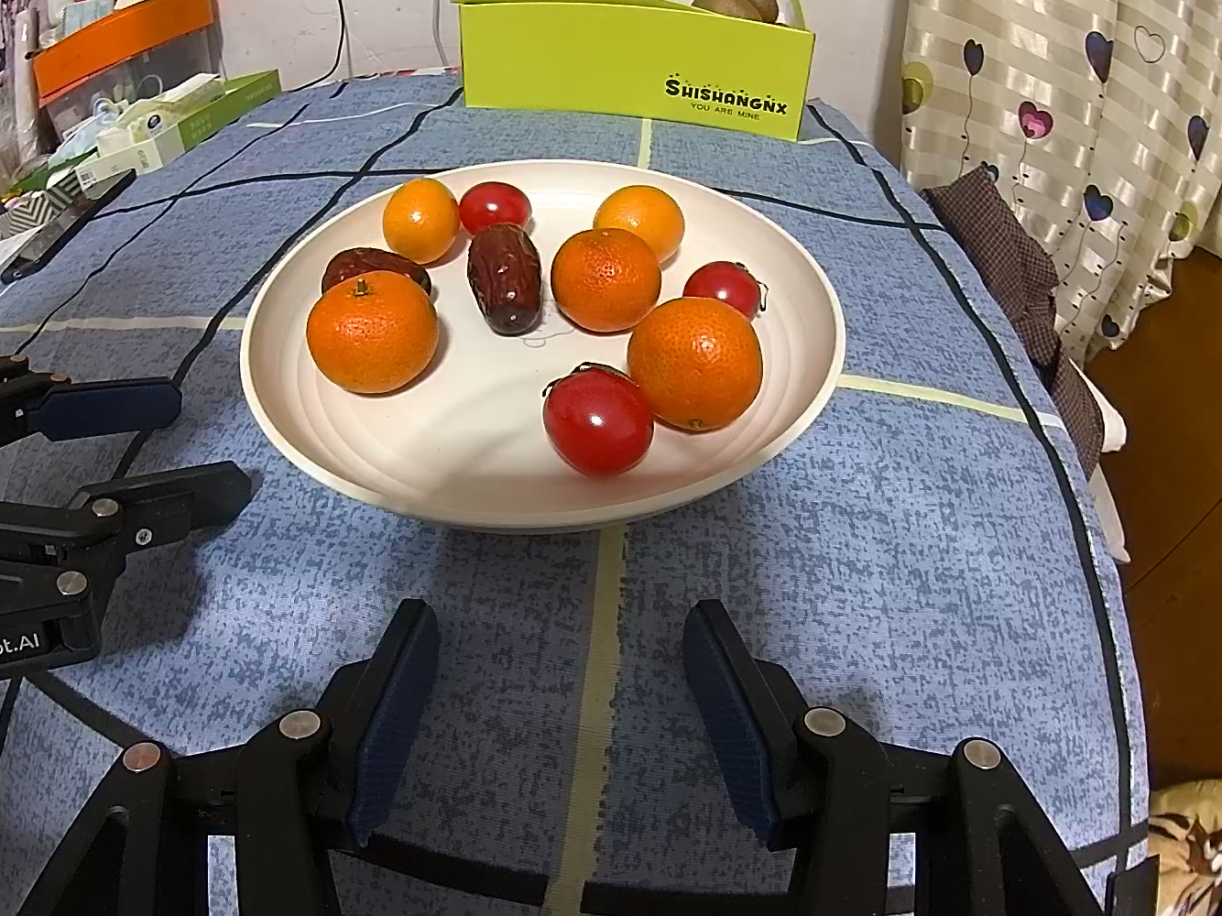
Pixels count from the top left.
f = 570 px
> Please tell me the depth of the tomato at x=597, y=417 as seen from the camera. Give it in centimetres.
Somewhere near 13.4 cm.
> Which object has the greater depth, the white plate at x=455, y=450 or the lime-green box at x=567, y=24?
That would be the lime-green box.
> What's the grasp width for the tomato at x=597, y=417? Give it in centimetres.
Close to 2.5 cm.
